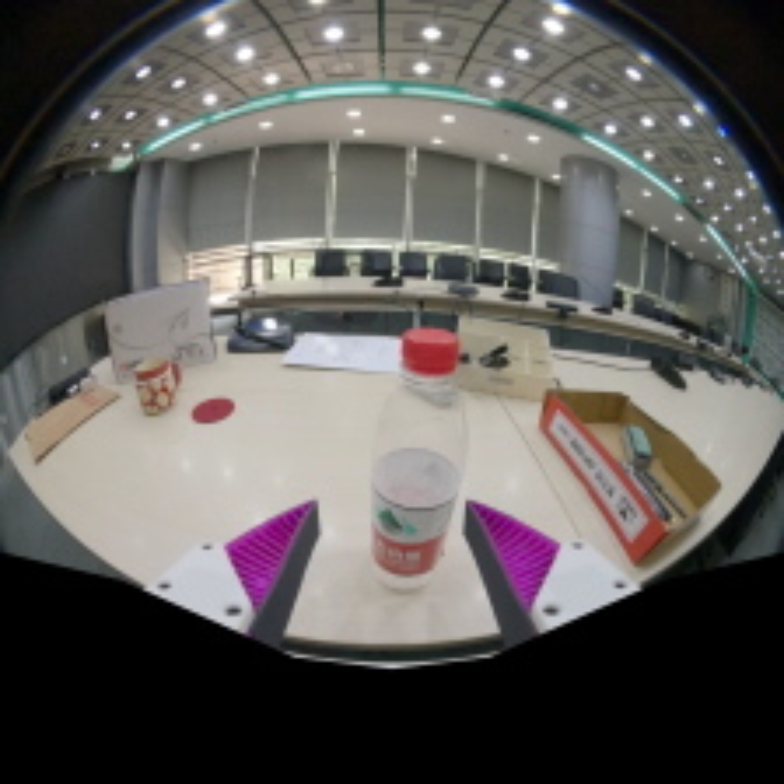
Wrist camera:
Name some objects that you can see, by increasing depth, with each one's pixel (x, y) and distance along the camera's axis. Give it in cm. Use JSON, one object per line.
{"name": "clear plastic bottle", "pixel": [421, 428], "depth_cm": 17.1}
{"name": "orange cardboard box", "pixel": [582, 428], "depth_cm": 38.3}
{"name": "red patterned mug", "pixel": [159, 379], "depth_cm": 45.2}
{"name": "red round coaster", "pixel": [211, 411], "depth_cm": 49.7}
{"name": "beige box", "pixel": [530, 376], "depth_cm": 58.1}
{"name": "white box", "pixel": [173, 320], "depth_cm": 60.1}
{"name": "white paper", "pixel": [327, 351], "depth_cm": 76.3}
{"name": "black office chair", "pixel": [642, 306], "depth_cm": 303.7}
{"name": "black office chair", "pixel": [554, 285], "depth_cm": 310.4}
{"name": "black office chair", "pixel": [327, 260], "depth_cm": 438.5}
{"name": "black office chair", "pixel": [372, 260], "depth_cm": 452.7}
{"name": "black office chair", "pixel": [446, 267], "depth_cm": 468.1}
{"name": "black office chair", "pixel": [411, 264], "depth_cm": 477.3}
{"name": "black office chair", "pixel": [488, 271], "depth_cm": 507.2}
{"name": "black office chair", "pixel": [519, 278], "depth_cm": 531.3}

